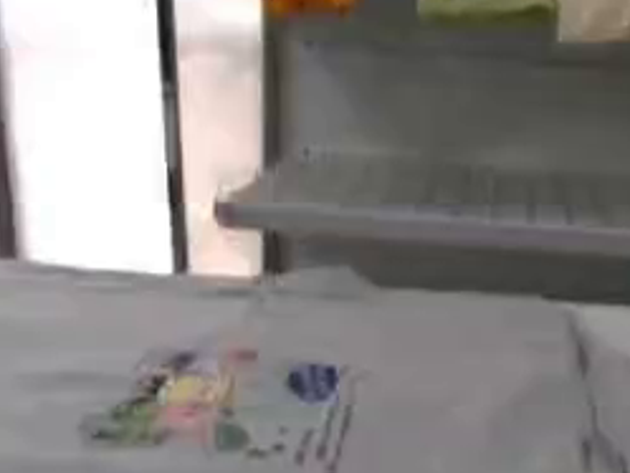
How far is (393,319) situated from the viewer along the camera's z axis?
66.7 cm

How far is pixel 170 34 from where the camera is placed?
3.885 feet

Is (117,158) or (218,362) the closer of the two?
(218,362)

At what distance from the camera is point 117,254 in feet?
6.828

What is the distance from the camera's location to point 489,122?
157.0 centimetres

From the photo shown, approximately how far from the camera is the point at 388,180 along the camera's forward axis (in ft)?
4.832

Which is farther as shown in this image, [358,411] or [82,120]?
[82,120]

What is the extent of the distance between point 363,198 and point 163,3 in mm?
398

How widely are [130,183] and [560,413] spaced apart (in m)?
1.638

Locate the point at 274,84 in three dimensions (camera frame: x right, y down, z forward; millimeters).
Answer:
(-65, -278, 1650)

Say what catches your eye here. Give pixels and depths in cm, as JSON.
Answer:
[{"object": "shirt", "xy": [173, 441], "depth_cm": 48.7}]

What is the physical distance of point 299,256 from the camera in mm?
1695

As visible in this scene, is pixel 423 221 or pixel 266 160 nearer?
pixel 423 221

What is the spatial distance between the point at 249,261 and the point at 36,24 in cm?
67.0

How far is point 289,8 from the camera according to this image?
123.2cm

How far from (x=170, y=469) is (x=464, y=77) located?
1234 millimetres

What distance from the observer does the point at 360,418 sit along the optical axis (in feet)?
1.660

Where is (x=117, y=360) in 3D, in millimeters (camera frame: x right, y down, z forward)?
(-128, 84, 598)
